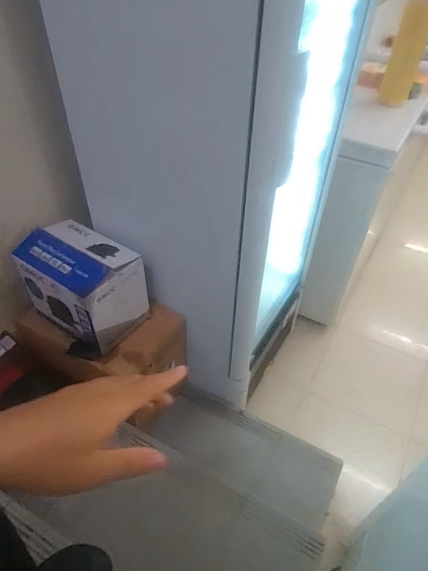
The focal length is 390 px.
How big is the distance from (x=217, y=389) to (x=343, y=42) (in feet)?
3.350

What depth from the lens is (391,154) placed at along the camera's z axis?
49.26 inches

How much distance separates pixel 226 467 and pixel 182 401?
0.342 meters

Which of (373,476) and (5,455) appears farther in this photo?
(373,476)

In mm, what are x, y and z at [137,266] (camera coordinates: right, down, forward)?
(-193, -45, 997)

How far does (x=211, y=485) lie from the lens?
3.114 ft

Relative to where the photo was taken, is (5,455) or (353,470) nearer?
(5,455)

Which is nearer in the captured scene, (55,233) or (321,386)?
(55,233)

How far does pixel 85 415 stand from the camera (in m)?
0.295

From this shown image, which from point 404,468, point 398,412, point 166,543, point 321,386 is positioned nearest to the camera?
point 166,543

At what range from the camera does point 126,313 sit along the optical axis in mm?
1055

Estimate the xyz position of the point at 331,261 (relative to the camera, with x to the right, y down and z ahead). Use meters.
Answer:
(0.480, -0.091, 1.618)

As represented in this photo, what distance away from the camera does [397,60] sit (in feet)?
5.003

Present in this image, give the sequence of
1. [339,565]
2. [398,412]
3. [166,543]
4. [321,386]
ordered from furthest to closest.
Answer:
[321,386] > [398,412] > [339,565] > [166,543]

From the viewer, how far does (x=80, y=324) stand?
0.987 m

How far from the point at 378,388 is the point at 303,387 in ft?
1.048

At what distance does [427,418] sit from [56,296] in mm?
1417

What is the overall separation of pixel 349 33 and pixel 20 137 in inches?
31.74

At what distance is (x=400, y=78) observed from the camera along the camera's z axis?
155.0 cm

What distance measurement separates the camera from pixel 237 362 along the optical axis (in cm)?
119.1

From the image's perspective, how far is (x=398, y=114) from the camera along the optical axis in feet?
5.007

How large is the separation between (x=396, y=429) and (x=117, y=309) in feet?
3.984

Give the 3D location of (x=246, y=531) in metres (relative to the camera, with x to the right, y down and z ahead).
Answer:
(0.075, 0.563, 0.863)
